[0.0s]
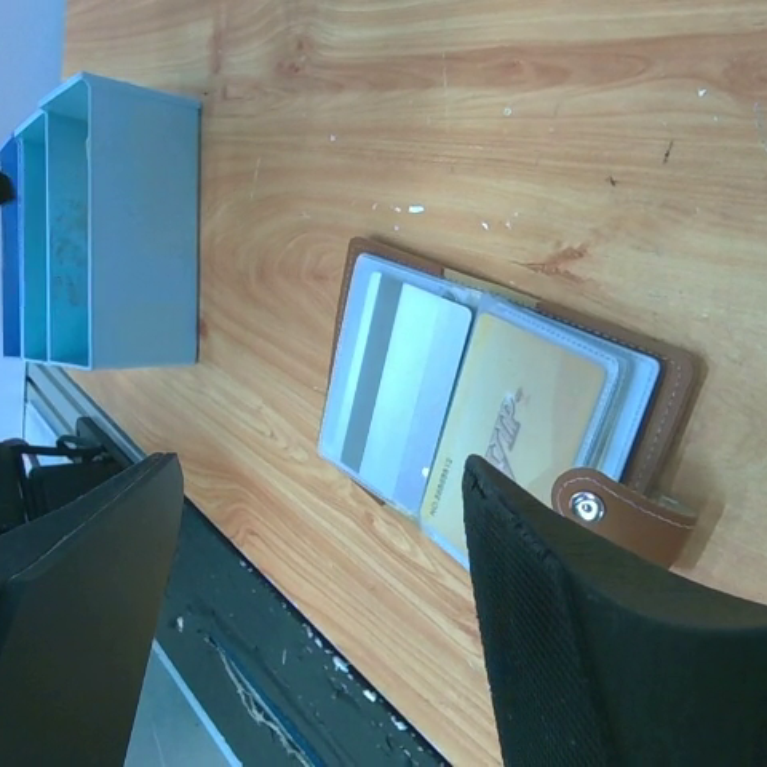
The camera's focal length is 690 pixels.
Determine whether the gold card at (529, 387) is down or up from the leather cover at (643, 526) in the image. up
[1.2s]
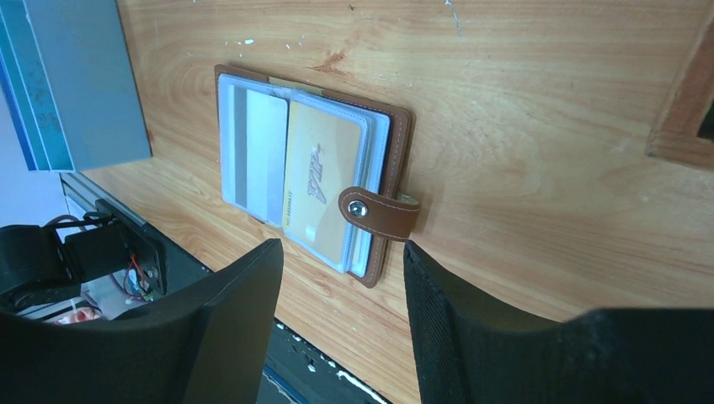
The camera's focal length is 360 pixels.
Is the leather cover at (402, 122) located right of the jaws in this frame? Yes.
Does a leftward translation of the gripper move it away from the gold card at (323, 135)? No.
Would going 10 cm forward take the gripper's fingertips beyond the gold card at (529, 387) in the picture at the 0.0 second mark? Yes.
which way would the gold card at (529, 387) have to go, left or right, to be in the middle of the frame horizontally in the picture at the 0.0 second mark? left
